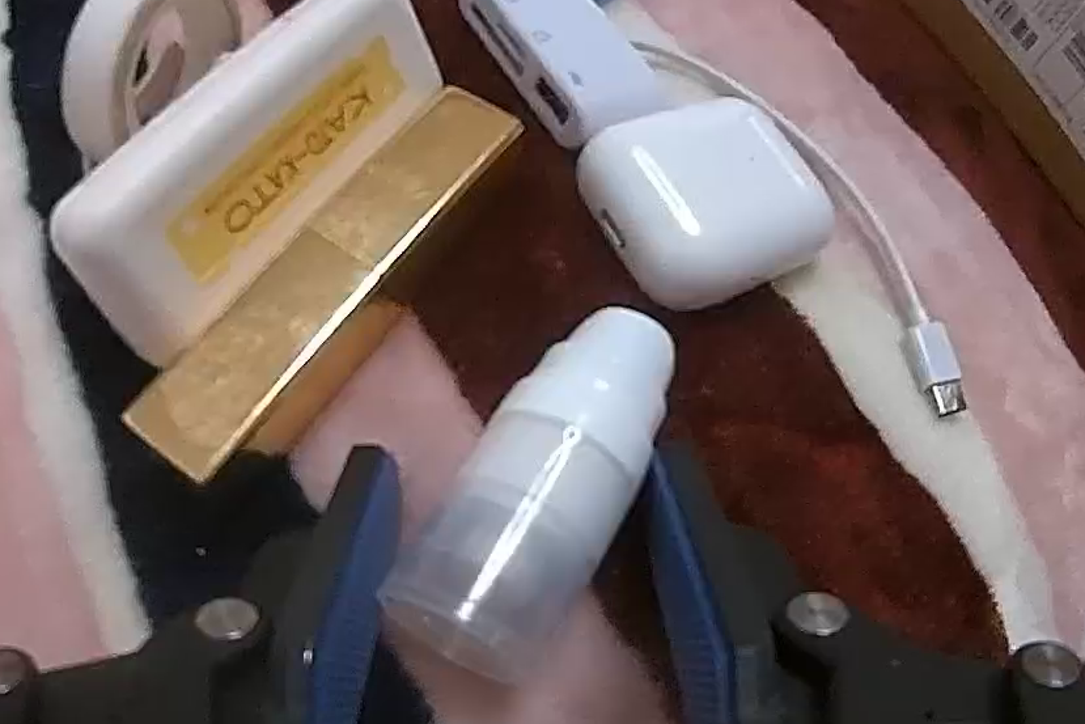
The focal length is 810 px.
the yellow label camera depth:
13 cm.
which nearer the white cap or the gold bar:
The white cap.
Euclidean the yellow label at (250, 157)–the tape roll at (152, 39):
3 cm.
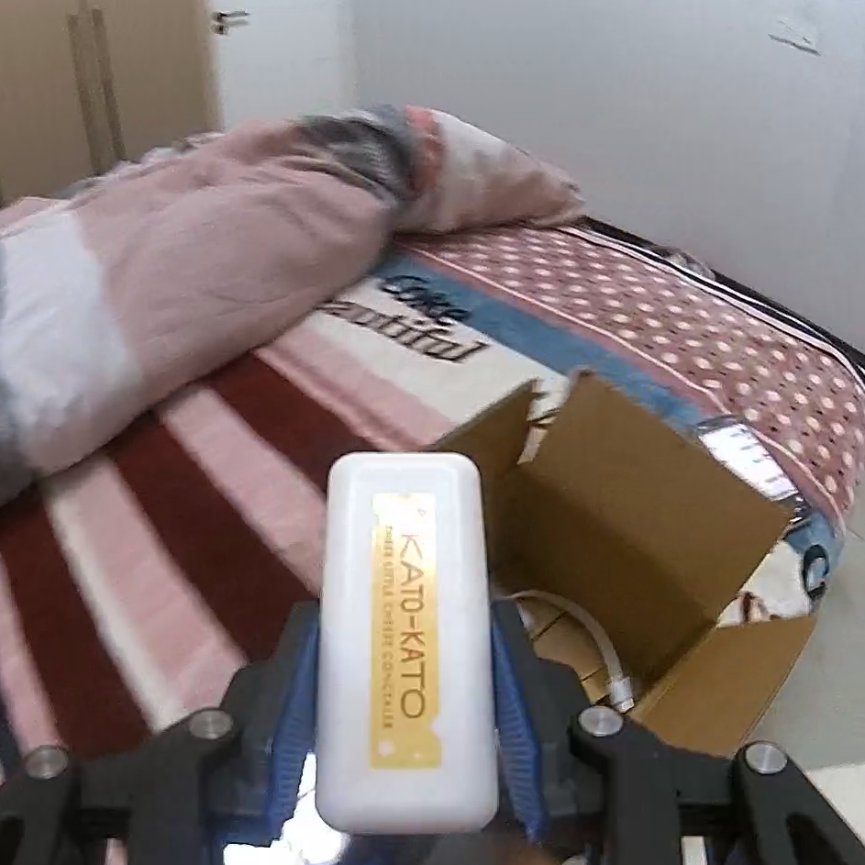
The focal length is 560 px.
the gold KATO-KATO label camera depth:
11 cm.
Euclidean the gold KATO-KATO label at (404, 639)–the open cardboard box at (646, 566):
24 cm.
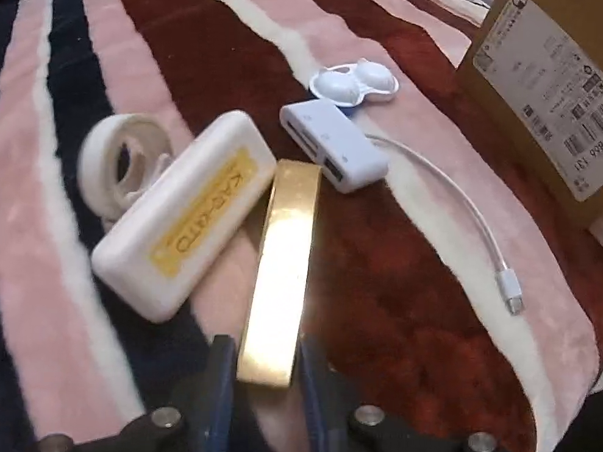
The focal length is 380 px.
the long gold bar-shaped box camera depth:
13 cm.
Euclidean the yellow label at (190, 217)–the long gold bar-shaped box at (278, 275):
4 cm.
